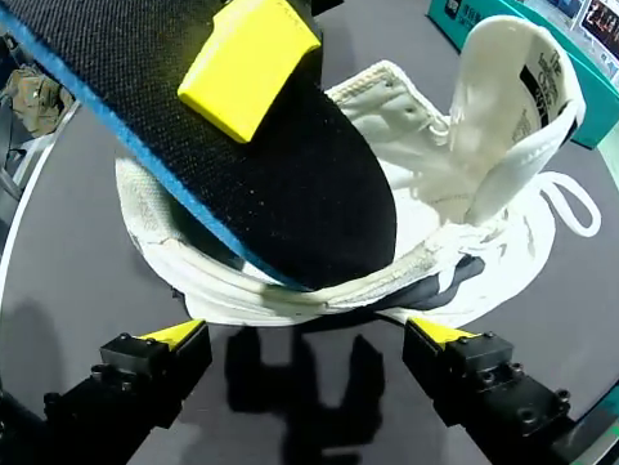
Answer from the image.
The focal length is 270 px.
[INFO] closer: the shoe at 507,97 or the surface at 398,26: shoe at 507,97
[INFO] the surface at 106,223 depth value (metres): 0.192
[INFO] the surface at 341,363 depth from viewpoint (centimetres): 15.9
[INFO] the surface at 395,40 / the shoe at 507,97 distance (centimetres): 37.3
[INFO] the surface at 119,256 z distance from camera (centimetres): 18.0
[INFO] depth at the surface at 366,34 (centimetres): 34.3
